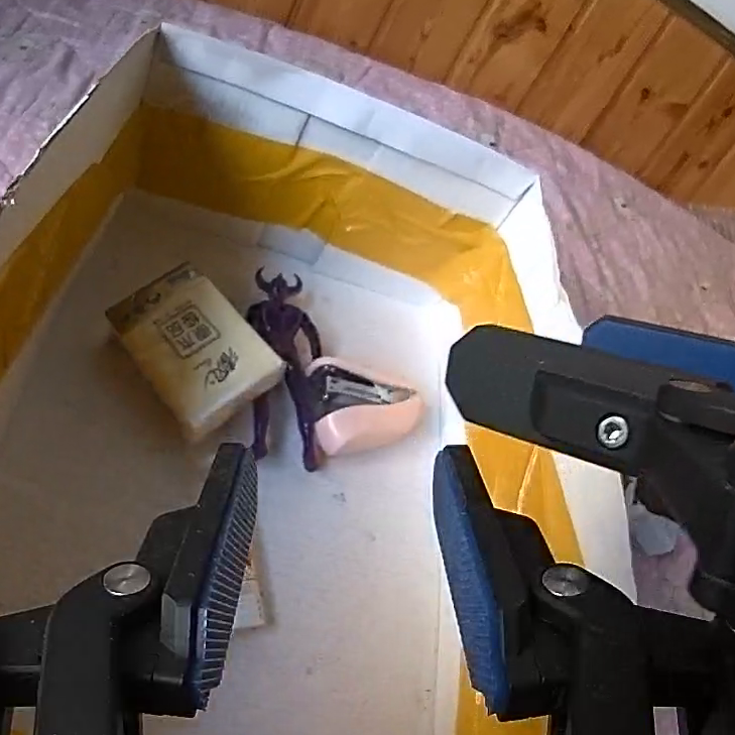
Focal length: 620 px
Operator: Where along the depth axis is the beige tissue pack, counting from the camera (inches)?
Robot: Approx. 11.1 inches
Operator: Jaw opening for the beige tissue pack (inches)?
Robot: Approx. 2.1 inches
